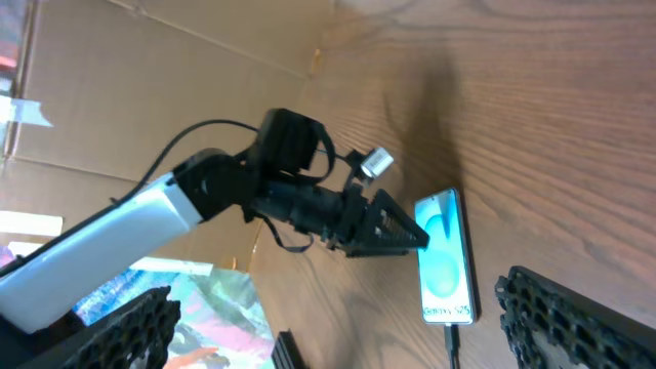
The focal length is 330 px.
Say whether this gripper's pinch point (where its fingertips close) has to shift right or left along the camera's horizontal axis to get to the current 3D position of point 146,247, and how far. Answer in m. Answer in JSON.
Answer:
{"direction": "left", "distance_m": 0.173}

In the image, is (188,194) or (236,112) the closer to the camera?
(188,194)

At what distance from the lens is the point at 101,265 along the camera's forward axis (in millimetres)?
306

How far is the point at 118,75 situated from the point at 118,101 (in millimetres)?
60

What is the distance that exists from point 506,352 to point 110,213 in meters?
0.33

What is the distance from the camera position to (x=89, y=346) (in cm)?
6.6

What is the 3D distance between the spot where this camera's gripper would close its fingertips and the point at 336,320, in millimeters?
485

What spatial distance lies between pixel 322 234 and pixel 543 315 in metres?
0.31

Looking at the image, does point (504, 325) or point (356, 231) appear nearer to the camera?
point (504, 325)

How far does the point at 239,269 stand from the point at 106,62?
63.6 centimetres

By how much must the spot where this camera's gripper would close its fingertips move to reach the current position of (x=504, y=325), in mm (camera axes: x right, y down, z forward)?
(45, 1, -12)

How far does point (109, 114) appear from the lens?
766 millimetres

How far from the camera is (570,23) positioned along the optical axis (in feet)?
1.03

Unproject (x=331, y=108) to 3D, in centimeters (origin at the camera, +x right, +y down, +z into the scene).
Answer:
(1.5, -16.5, 73.9)

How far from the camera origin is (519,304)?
0.08m

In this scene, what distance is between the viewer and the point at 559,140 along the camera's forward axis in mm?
299

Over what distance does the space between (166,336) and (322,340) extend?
51.9 cm

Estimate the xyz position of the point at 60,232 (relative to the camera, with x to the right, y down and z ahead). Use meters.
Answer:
(-0.638, 0.119, 0.796)

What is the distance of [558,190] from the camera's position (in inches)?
11.43

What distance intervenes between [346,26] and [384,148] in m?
0.39

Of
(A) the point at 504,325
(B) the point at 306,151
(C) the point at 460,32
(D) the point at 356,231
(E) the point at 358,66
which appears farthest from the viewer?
(E) the point at 358,66

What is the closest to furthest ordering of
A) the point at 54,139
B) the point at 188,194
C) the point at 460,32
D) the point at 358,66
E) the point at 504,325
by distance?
the point at 504,325 → the point at 188,194 → the point at 460,32 → the point at 358,66 → the point at 54,139

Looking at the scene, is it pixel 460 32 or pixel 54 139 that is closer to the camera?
pixel 460 32

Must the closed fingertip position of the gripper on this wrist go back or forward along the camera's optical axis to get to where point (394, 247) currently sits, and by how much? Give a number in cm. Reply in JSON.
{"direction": "forward", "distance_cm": 25.9}

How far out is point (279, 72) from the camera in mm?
880

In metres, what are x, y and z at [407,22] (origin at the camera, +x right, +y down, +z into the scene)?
(0.138, -0.270, 0.556)

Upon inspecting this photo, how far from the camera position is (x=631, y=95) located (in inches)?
10.19
